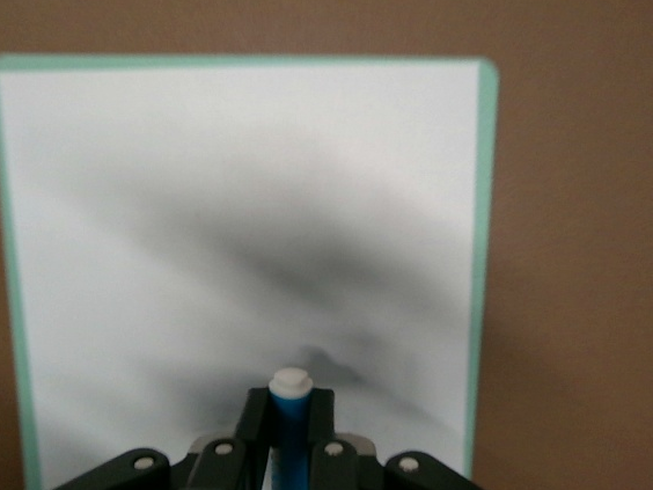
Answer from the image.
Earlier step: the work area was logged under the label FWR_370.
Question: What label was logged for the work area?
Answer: The work area was logged as FWR_370.

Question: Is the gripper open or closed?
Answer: The gripper is closed around a blue cylindrical object with a white end.

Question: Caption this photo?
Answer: A black gripper holds a blue, white-tipped marker over a white board with a green border on a brown surface.

Question: How far back from the lens is the point at <441, 423> (centimetres)?
Answer: Roughly 21.3 centimeters.

Question: Determine whether the point at <430, 11> or the blue marker at <287, 446> is closer to the camera.
Answer: The blue marker at <287, 446>.

Question: How far is the point at <403, 415> to the blue marker at <287, 446> (centimetres)?
Answer: Roughly 8.6 centimeters.

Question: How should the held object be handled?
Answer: Keep a firm but gentle grip on its blue body so it doesn't slip or tilt.

